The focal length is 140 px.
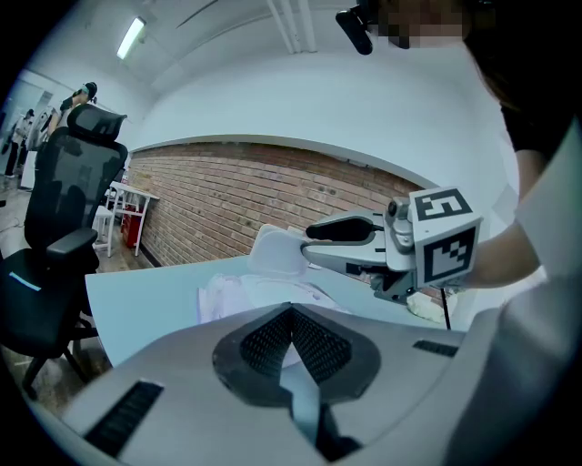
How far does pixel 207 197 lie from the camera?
102.8 centimetres

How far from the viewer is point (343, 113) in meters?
0.674

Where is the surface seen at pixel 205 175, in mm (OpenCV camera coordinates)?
(-756, -519, 1053)

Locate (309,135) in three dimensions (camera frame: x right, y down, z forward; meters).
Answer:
(0.110, -0.591, 0.717)

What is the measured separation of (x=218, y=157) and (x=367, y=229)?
4.297ft

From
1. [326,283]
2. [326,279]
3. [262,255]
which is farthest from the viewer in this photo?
[326,279]

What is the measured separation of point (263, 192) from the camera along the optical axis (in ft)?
2.970

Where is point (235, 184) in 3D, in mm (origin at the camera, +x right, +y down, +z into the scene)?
(-416, -372, 963)

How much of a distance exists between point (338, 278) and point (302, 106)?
1.109 meters

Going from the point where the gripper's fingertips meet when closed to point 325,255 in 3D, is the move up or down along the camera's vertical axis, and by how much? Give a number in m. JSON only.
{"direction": "up", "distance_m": 0.028}

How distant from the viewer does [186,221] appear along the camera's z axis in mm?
1081

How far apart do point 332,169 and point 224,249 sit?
36.87 inches

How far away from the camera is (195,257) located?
1.035 m

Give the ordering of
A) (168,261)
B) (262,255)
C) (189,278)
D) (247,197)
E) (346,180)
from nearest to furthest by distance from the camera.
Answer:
(262,255) → (189,278) → (346,180) → (247,197) → (168,261)

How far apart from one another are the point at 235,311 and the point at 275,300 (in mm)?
41

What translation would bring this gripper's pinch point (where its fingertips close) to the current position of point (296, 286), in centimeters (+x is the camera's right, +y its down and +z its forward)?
(0.0, 1.7, 6.7)

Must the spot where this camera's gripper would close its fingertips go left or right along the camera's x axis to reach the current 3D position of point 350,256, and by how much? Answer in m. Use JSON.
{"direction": "right", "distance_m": 0.056}

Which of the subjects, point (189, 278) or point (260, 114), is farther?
point (260, 114)

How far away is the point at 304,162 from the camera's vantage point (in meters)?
0.849

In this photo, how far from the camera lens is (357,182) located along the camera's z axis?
76.8 cm

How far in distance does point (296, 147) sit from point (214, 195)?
0.738 metres

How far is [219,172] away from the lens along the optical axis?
1.013 meters

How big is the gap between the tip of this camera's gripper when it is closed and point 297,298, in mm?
44

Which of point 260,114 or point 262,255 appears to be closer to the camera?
point 262,255

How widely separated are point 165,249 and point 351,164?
6.102ft

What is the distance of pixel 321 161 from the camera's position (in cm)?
82.3

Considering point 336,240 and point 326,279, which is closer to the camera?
point 336,240
